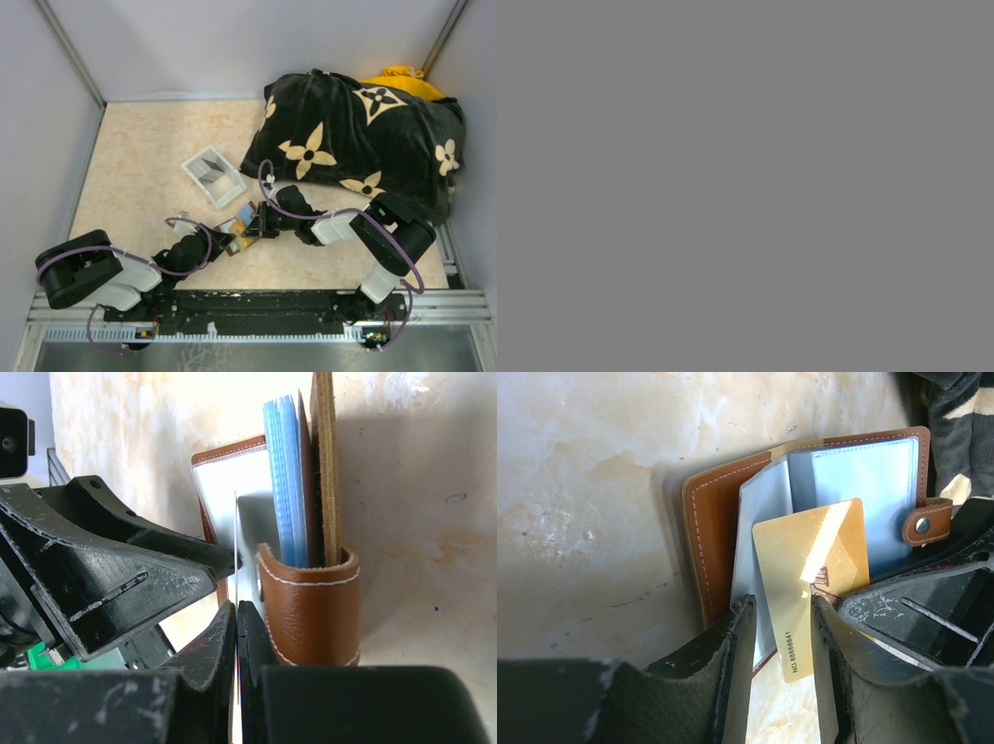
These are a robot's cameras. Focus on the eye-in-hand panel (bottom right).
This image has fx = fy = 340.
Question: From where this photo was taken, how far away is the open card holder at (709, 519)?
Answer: 12.3 cm

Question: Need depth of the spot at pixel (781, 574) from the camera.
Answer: 14.6 cm

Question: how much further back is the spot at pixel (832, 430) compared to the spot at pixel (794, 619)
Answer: 5.0 cm

